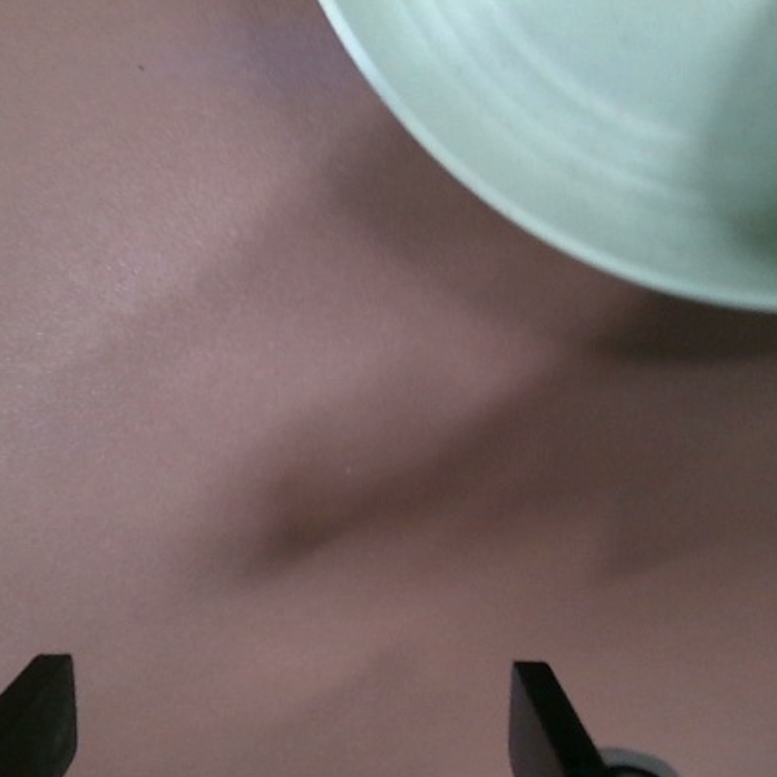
In the tool frame, the plate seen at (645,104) is offset from the fingertips by 7.7 cm right, 12.6 cm up and 1.3 cm forward.
